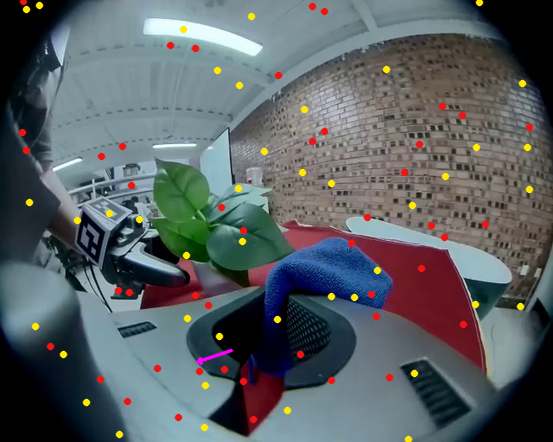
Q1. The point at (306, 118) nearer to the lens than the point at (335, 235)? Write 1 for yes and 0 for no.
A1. 0

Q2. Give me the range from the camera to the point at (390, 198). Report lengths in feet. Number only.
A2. 3.4

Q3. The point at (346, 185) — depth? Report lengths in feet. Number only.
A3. 4.5

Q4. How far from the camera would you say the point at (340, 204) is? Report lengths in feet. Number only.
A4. 4.8

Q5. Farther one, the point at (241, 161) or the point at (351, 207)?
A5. point at (241, 161)

